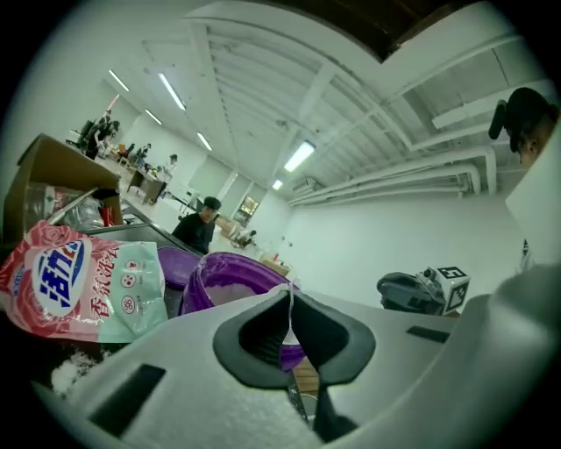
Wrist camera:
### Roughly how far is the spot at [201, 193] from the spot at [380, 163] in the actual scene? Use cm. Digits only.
535

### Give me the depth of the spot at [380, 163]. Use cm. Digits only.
157

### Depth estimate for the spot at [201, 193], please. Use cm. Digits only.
441

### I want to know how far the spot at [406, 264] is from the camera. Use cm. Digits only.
106

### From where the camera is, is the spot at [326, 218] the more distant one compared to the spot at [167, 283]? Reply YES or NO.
YES

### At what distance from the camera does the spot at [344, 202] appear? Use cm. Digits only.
279

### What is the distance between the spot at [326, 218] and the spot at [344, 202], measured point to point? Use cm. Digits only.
58

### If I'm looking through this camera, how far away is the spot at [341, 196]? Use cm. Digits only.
273

